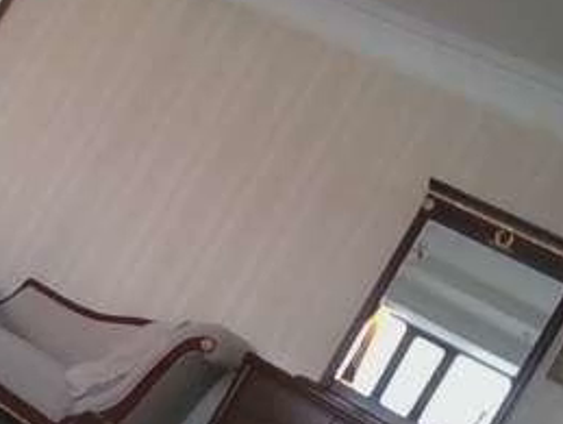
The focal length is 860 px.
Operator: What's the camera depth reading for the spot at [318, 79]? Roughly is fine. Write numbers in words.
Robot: four hundred three centimetres
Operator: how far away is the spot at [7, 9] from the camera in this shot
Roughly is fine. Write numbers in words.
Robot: four hundred thirty-six centimetres
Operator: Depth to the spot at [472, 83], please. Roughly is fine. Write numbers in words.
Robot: three hundred ninety-two centimetres
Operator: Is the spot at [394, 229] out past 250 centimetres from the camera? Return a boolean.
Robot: true
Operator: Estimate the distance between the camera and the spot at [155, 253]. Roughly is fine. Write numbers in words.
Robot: three hundred ninety-two centimetres
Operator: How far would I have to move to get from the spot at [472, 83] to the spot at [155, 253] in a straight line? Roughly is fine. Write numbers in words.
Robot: one hundred fifty-five centimetres
